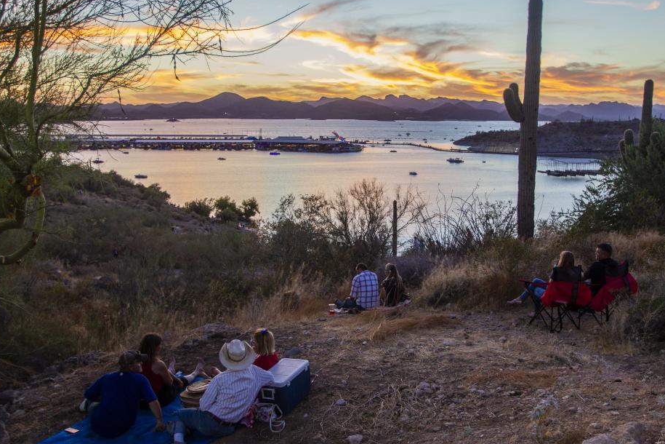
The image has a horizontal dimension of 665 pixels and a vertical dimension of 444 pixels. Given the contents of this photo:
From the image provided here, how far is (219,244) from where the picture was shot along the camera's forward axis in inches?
727

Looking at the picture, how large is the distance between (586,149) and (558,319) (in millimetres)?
54710

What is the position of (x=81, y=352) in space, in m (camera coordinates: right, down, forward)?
(-3.28, 1.70, 8.13)

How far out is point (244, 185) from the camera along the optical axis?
39.0 m

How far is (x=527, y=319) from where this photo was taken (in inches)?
326

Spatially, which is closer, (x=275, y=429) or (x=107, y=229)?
(x=275, y=429)

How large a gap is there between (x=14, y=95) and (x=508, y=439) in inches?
150

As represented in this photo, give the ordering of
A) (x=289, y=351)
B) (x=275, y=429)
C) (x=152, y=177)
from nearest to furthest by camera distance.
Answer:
(x=275, y=429) → (x=289, y=351) → (x=152, y=177)

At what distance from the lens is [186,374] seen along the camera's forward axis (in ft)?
21.7

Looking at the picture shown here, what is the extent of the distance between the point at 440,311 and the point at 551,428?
4.89 metres

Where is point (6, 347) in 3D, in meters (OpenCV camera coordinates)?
(-3.90, 1.50, 7.49)

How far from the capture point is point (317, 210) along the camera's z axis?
1732 cm

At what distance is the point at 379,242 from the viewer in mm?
16826

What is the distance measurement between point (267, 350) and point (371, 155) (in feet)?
196

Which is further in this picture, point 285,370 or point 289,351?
point 289,351

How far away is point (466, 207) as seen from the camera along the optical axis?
15.1 meters

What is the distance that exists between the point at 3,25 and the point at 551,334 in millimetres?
6440

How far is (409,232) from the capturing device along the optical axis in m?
17.1

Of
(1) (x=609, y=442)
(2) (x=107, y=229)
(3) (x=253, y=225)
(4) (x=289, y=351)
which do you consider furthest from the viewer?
(3) (x=253, y=225)

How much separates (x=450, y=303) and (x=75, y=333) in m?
5.48

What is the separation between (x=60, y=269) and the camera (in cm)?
1565

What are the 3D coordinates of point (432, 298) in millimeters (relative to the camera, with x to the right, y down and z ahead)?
(1575, 1202, 9732)

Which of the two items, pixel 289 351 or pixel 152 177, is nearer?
pixel 289 351
